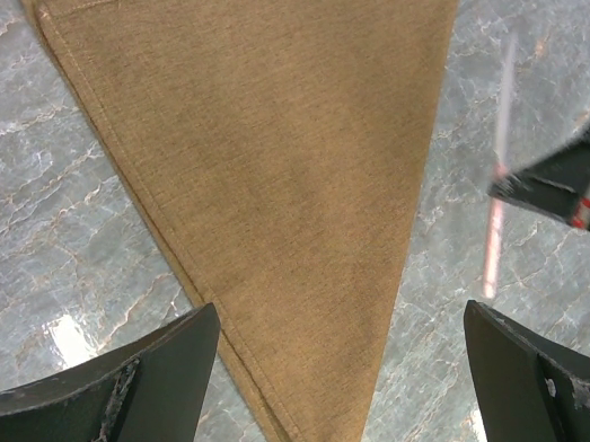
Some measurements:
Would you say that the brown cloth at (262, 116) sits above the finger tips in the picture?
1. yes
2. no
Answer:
1
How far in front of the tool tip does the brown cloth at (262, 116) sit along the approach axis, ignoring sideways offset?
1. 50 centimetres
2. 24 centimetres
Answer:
2
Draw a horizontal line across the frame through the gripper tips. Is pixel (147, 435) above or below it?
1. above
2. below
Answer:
2
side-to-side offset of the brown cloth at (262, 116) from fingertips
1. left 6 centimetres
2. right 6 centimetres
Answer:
1
